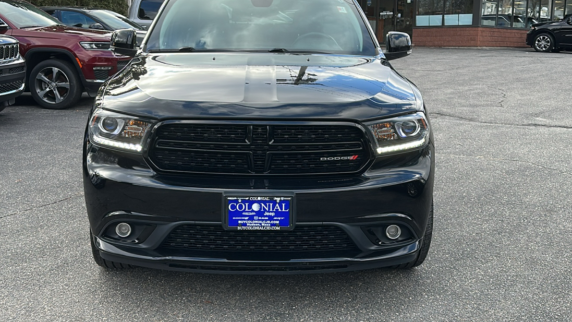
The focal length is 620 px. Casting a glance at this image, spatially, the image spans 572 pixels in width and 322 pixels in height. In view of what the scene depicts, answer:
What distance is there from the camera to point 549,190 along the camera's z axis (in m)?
5.30

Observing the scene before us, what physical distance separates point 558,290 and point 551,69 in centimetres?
1428

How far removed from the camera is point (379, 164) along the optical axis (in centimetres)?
300

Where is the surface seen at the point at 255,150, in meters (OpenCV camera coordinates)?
(-0.14, -0.05, 2.91)

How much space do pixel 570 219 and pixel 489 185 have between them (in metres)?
0.95

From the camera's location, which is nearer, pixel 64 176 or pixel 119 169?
pixel 119 169

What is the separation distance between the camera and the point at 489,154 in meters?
6.63

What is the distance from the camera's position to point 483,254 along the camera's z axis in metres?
3.87

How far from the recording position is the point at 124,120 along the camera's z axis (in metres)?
2.98

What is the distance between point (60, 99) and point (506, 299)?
25.5 ft

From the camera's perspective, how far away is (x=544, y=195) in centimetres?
513

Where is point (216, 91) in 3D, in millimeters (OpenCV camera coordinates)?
(-345, -348, 3067)

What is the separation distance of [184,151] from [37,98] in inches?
289

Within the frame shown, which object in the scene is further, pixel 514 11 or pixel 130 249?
pixel 514 11

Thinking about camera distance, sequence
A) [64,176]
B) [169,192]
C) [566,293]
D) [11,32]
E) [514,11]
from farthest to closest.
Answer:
[514,11] → [11,32] → [64,176] → [566,293] → [169,192]

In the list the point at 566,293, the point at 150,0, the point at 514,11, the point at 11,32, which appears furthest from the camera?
the point at 514,11

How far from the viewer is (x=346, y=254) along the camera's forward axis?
2.97 metres

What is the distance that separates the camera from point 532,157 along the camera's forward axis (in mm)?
6509

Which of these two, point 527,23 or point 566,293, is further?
point 527,23

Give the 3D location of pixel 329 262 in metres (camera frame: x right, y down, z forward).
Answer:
(0.21, 0.47, 2.94)

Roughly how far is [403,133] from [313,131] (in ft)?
1.53

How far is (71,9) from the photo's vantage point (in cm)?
1228

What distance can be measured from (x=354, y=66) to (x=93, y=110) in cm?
155
